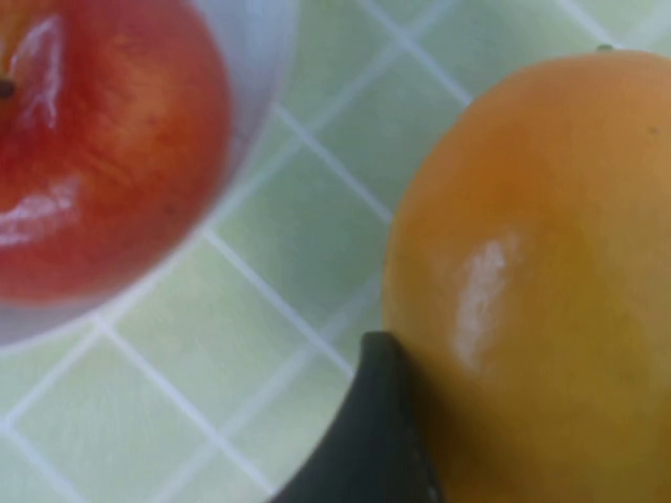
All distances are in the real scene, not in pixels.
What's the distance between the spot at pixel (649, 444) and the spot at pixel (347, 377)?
4.2 inches.
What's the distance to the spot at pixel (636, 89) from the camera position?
3.8 inches.
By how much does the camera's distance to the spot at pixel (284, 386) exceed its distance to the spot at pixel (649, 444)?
3.9 inches.
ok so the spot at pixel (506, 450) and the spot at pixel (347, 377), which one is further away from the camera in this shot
The spot at pixel (347, 377).
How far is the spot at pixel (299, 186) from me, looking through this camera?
7.4 inches.
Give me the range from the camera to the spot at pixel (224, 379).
7.3 inches.
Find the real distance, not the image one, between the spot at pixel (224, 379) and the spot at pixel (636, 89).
5.2 inches.
